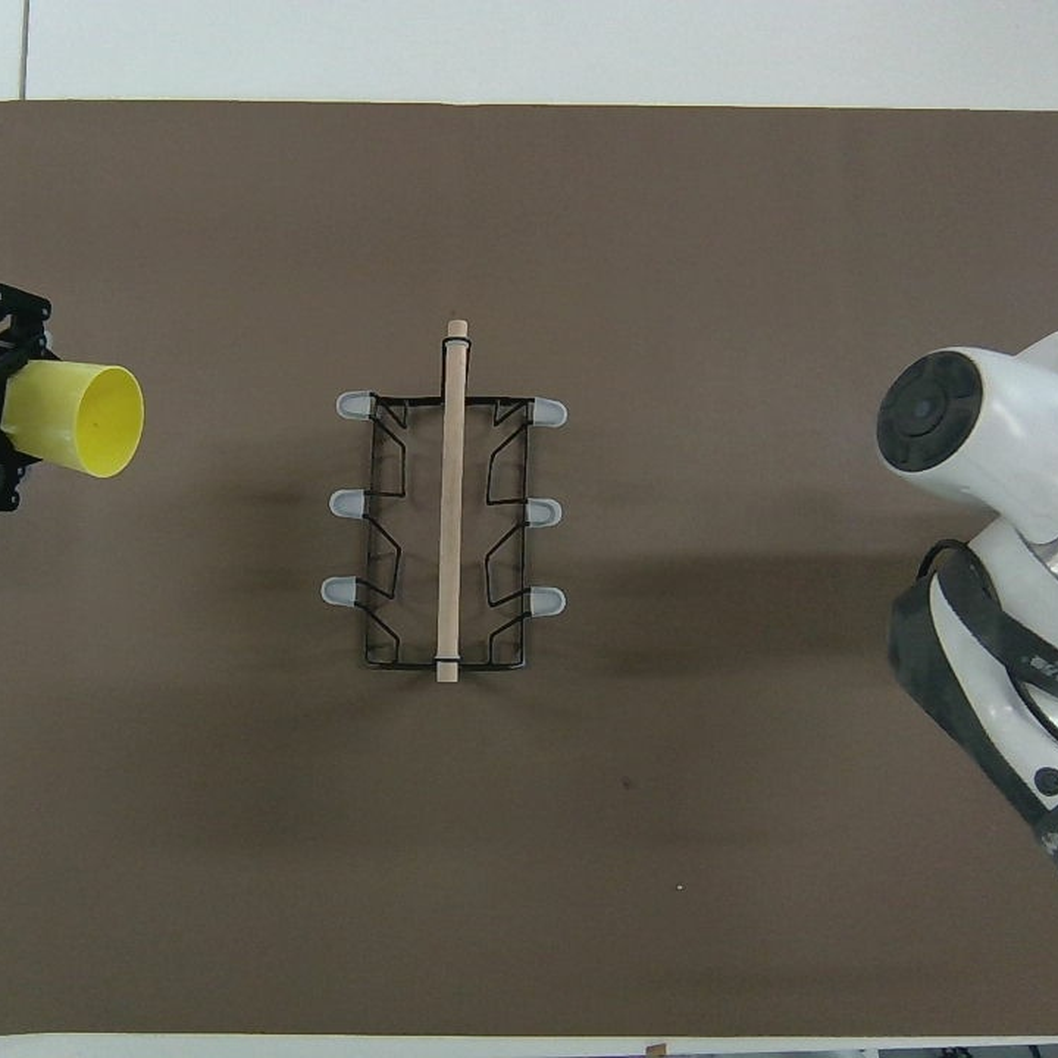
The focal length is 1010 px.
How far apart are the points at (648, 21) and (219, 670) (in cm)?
69.5
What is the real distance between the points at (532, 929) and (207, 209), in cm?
67.4
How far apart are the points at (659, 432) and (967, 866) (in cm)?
43.4
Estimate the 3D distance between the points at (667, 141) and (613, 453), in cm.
28.4
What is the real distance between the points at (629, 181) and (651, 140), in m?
0.042
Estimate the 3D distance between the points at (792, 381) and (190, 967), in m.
0.705
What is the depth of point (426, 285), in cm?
88.4
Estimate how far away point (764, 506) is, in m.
0.858
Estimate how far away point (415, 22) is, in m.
0.914
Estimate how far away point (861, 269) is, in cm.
88.3
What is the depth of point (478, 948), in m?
0.818
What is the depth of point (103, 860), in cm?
82.7
